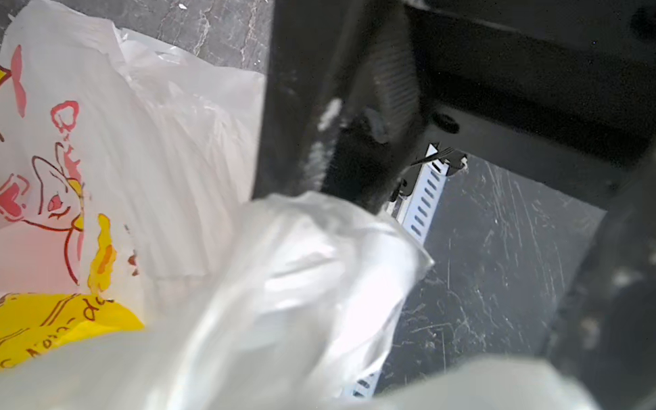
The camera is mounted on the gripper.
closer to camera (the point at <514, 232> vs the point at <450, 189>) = point at <450, 189>
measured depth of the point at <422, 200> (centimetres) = 52.0
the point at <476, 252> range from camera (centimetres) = 58.6
